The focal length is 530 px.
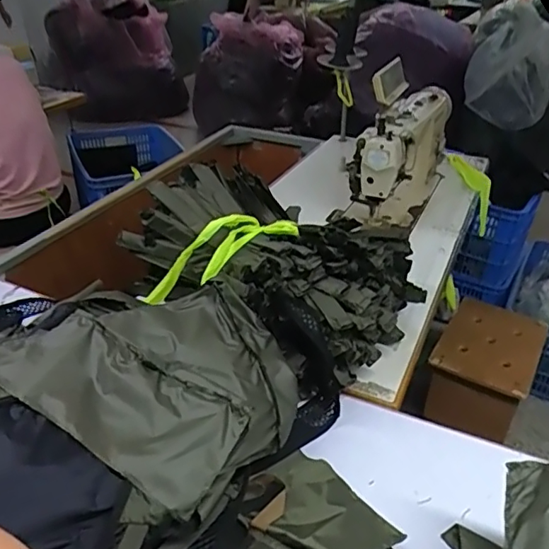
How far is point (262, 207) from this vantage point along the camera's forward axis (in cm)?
99.2

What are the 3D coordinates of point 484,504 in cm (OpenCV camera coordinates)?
(26.6, 29.0, 67.3)

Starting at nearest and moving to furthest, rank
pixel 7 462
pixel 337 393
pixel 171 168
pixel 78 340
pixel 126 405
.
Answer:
pixel 7 462 → pixel 126 405 → pixel 78 340 → pixel 337 393 → pixel 171 168

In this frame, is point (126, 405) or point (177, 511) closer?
point (177, 511)

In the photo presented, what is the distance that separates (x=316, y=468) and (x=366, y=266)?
0.344m

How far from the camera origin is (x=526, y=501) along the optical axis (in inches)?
20.88

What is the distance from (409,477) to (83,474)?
1.370ft

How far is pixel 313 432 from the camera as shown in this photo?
0.771 meters

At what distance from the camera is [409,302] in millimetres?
1013

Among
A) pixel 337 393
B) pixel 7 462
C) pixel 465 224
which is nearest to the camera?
pixel 7 462

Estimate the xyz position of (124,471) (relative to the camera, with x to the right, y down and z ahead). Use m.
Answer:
(-0.155, 0.203, 0.548)

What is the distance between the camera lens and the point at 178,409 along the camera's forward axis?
619 mm

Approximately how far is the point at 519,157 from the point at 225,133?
1.028 metres

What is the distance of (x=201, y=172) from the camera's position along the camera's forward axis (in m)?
1.051

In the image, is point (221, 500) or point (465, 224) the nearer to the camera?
point (221, 500)

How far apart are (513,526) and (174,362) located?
1.357 ft

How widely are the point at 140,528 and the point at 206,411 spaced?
139 mm

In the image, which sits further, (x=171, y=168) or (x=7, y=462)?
(x=171, y=168)

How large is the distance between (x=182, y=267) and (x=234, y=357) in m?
0.307

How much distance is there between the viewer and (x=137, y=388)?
62.8cm

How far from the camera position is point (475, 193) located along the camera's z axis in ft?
4.791

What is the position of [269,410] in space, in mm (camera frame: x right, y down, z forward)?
(-6, 174, 678)

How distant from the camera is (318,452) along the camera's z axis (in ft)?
2.468
